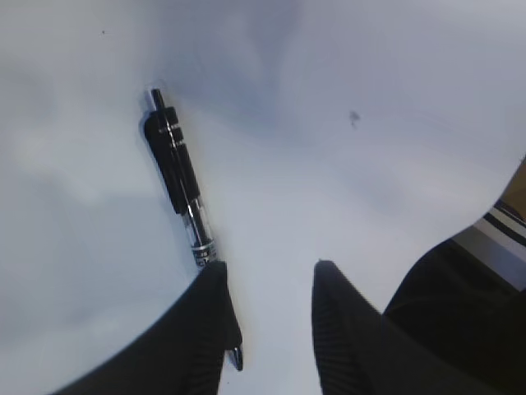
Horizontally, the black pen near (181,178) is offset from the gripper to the left.
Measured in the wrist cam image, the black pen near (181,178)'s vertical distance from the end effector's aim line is 9 mm up.
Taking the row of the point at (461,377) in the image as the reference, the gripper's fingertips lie above it.
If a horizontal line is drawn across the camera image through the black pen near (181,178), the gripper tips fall below it.
